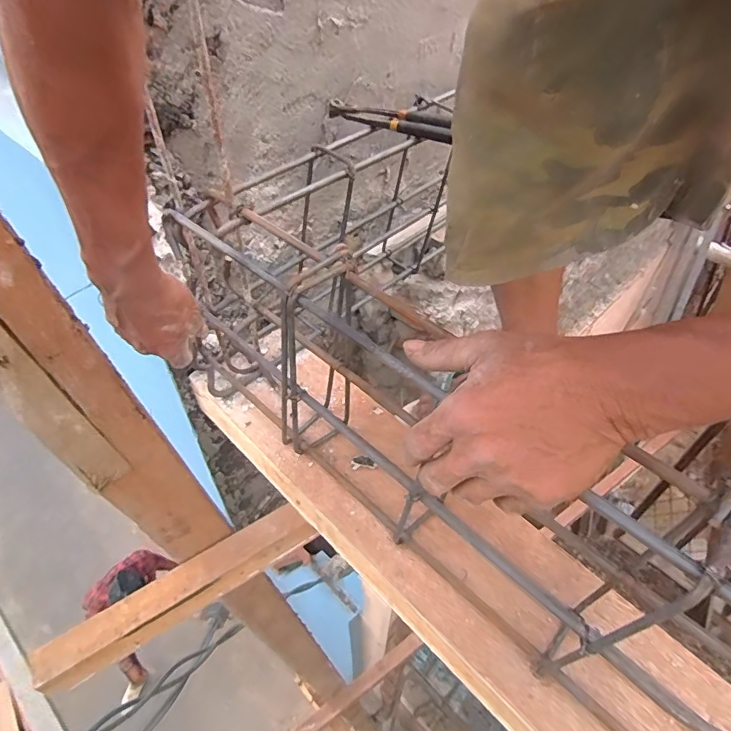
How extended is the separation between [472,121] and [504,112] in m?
0.025

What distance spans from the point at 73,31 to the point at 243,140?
0.356m

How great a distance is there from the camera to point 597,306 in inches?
73.82

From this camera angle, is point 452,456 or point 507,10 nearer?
point 452,456

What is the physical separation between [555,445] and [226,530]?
1.409 feet

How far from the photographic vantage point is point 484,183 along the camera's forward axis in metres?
0.408

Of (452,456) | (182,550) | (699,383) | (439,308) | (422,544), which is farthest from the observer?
(439,308)

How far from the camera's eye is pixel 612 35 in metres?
0.323

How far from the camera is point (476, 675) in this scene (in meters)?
0.409

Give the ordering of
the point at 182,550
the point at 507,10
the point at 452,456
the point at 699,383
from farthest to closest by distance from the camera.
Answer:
the point at 182,550 → the point at 507,10 → the point at 452,456 → the point at 699,383

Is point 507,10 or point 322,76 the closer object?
point 507,10

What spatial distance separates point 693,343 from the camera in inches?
9.06

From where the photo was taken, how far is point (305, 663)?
3.231ft

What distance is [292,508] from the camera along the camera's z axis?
0.579 m

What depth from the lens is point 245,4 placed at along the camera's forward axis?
510 mm

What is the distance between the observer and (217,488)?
2.825 ft

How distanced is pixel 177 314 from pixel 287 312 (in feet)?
0.421

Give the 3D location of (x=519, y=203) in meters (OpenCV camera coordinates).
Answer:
(0.135, -0.142, 0.417)

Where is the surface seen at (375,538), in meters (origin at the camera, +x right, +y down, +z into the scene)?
(0.010, 0.176, 0.485)

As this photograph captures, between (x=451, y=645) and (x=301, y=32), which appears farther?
(x=301, y=32)

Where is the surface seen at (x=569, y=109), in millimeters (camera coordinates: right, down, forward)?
(151, -190, 353)

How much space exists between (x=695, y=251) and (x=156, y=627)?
2743 mm

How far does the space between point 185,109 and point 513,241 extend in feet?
1.241
